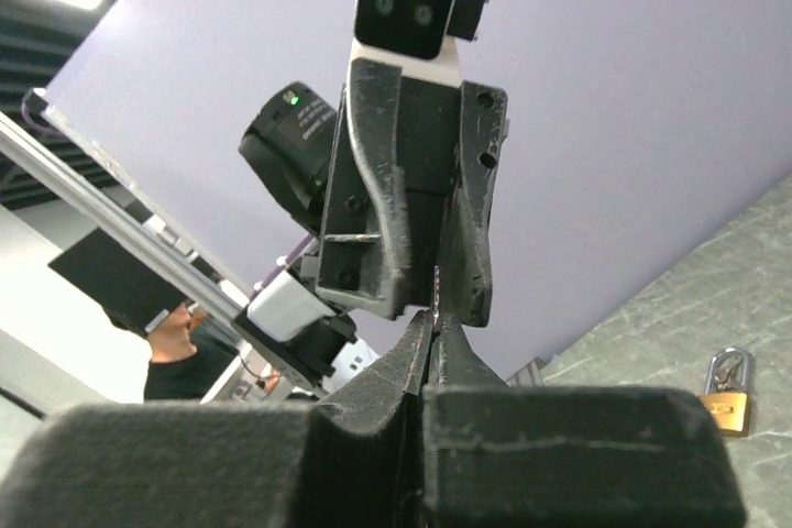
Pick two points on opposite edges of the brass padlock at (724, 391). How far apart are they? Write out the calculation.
Physical span ≈ 4.4 cm
Endpoints: (706, 390), (747, 393)
Span in the image = √((747 − 706)² + (393 − 390)²) = 41 px
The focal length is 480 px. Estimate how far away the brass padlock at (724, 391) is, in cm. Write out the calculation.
Depth = focal length × physical span / span in the image = 480 × 4.4 / 41 = 51.5 cm
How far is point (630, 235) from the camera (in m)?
0.79
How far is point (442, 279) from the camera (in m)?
0.19
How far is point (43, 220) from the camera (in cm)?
345.9
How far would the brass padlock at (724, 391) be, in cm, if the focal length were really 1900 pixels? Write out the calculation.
Depth = focal length × physical span / span in the image = 1900 × 4.4 / 41 = 203.9 cm
